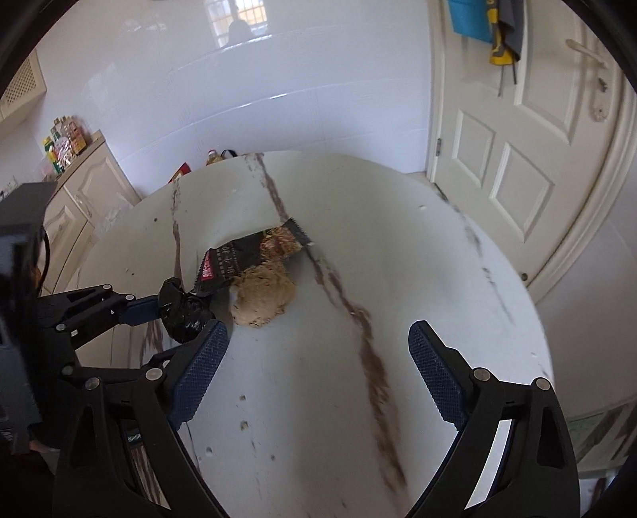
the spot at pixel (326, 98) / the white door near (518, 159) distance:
875 mm
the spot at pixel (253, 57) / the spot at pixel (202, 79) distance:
246 mm
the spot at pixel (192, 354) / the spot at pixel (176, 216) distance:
234 mm
